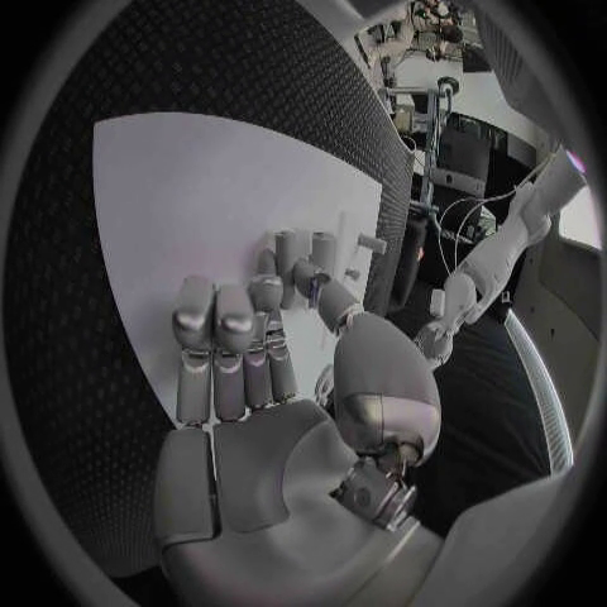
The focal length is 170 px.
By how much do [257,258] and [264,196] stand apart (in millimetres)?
39

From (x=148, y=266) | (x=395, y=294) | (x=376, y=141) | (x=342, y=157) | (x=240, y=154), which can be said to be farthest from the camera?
(x=395, y=294)

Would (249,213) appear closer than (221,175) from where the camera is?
No

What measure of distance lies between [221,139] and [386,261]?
48.6 cm

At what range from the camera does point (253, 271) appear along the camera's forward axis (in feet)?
0.433

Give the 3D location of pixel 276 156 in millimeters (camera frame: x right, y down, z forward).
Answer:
(-18, -91, 113)

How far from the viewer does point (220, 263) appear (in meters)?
0.109

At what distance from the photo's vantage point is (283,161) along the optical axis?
0.119 meters

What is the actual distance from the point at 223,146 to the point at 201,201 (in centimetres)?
3.2

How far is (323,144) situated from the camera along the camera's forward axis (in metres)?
0.148

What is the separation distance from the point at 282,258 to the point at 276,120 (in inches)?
3.60

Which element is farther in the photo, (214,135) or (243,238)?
(243,238)

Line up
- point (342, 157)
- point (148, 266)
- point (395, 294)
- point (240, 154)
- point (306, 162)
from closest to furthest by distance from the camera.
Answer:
point (148, 266) < point (240, 154) < point (306, 162) < point (342, 157) < point (395, 294)

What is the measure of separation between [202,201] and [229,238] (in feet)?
0.091

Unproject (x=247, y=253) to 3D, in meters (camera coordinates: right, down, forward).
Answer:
(-0.039, -0.030, 0.123)

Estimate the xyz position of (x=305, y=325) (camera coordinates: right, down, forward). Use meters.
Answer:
(0.008, 0.023, 0.214)

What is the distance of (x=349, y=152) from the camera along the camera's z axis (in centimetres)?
18.3

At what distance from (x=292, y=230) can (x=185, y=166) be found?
98 mm

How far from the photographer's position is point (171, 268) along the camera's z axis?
85 millimetres

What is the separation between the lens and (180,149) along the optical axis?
0.219ft

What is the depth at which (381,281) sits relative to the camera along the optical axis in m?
0.473

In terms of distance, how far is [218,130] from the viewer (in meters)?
0.078
